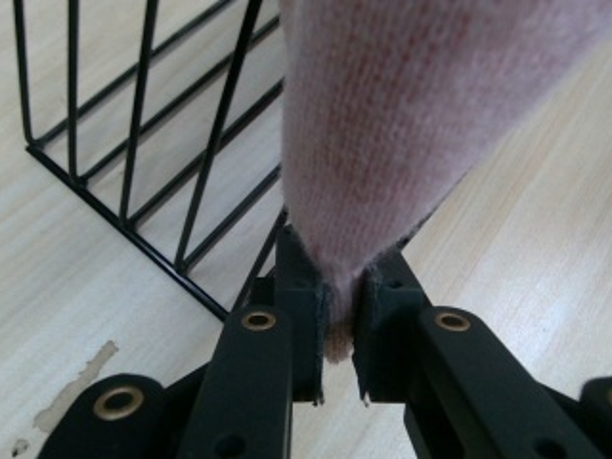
By how much does the camera's distance to the spot at pixel (590,167) exceed its distance to the spot at pixel (8,174)? Answer in a sentence. Compared with the spot at pixel (8,174), the spot at pixel (590,167) is farther from the lens by 4 cm.
What depth would a depth sensor at the camera report for the spot at pixel (87,222)? Answer in a sentence. Along the camera's viewing axis, the spot at pixel (87,222) is 18 cm out.
Distance of the spot at pixel (337,415) from the lens? Answer in a sentence. From the viewpoint of this photo, the spot at pixel (337,415) is 17 cm away.
